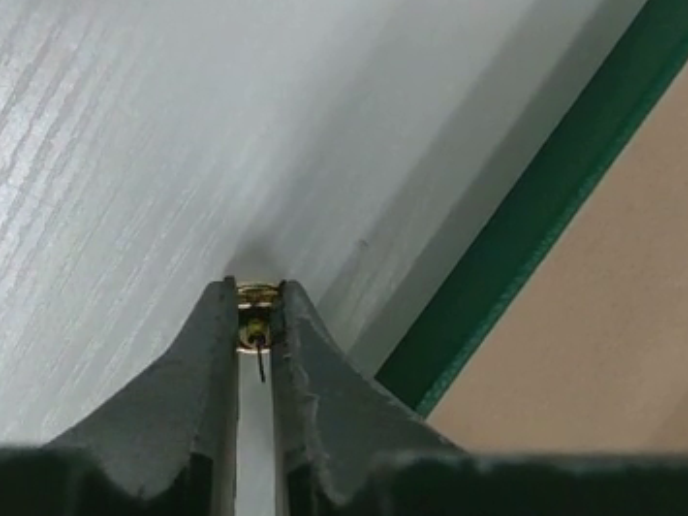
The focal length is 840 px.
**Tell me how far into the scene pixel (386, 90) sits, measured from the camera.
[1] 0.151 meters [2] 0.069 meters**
1

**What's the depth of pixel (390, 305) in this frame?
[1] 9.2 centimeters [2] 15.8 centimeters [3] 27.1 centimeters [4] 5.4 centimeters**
2

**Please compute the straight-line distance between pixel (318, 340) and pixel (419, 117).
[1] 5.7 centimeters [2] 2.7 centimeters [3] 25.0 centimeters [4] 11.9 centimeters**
1

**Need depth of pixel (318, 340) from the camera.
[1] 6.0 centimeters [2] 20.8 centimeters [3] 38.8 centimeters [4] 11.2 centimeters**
4

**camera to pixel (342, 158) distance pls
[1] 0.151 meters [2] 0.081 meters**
1

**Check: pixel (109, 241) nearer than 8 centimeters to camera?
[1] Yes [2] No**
2

